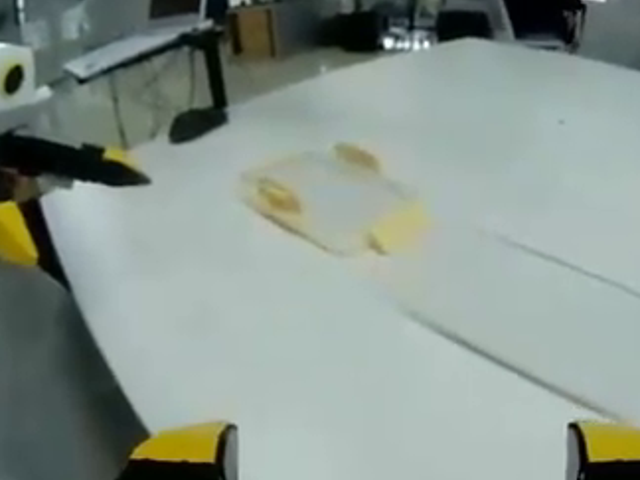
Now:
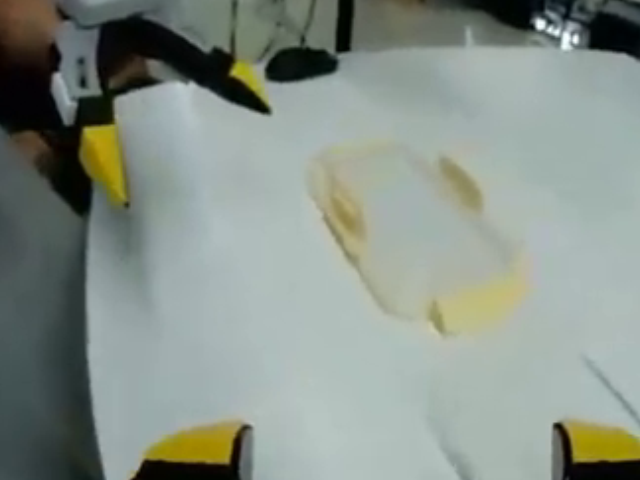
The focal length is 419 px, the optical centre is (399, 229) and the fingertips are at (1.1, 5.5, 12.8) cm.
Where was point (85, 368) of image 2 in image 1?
[122, 395]
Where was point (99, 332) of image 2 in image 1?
[115, 355]
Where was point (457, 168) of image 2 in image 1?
[351, 148]
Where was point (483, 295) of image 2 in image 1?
[404, 221]
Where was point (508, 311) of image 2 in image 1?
[425, 226]
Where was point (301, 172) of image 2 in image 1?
[230, 190]
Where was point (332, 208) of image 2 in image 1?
[266, 201]
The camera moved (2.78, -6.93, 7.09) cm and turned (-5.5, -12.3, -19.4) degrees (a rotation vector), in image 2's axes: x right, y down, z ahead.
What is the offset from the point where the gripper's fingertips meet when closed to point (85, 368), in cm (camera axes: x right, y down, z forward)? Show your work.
In image 1: (122, 395)
Lens distortion: too large to triangulate
Estimated depth ≈ 18.7 cm
Right of the camera ≈ -18.7 cm
Down from the camera ≈ 8.3 cm
Offset = (right, down, depth) - fingertips = (-18.7, 8.3, 18.7) - (1.1, 5.5, 12.8) = (-19.8, 2.8, 5.9) cm
Between the fingers? no
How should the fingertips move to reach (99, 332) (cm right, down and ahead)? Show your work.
In image 1: (115, 355)
Lens distortion: significant, but it mostly cancels in the depth
Without the rotation = (115, 355) rotated by (5.5, 12.3, 19.4) degrees = (217, 227)
Parallax in x = 217 - 99 = 118 px
Pixels from centre = 217 - 399 = -182 px
Depth = (focal length · move right - pixels from centre · move ahead) / parallax = (419 · 2.78 - (-182) · 7.09) / 118 = (1164.82 - (-1290.38)) / 118 = 2455.2 / 118 = 20.8 cm
Right of the camera ≈ -18.9 cm
Down from the camera ≈ 6.5 cm
Offset = (right, down, depth) - fingertips = (-18.9, 6.5, 20.8) - (1.1, 5.5, 12.8) = (-20.0, 1.0, 8.0) cm
Between the fingers? no
